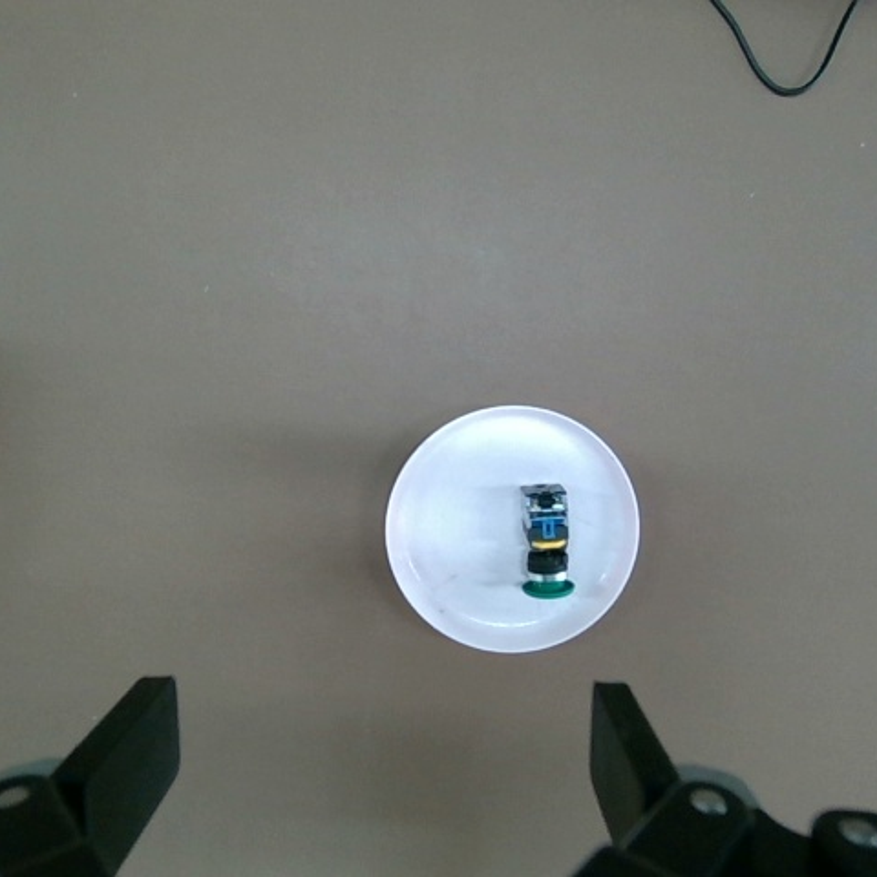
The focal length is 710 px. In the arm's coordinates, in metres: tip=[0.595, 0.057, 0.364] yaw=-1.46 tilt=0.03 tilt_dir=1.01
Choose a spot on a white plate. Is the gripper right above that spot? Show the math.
White plate: pixel (455, 538)
Going straight down, the gripper lands at: (428, 473)
Error right in the picture ~ 0.020 m
Error up in the picture ~ -0.049 m
Picture right, in the arm's axes = (cos(yaw), sin(yaw)) = (cos(-1.46), sin(-1.46)) = (0.111, -0.994)
Picture up, in the arm's axes = (-sin(yaw), cos(yaw)) = (0.994, 0.111)
Move = error right * picture right + error up * picture up = 0.020 * (0.111, -0.994) + (-0.049) * (0.994, 0.111) = (-0.046, -0.025) m
Target = tip + move = (0.595, 0.057) + (-0.046, -0.025) = (0.549, 0.032) m
Distance to move = sqrt((-0.046)**2 + (-0.025)**2) = 0.052 m
Lined up (within 0.02 m)? 0.052 >= 0.02, so no
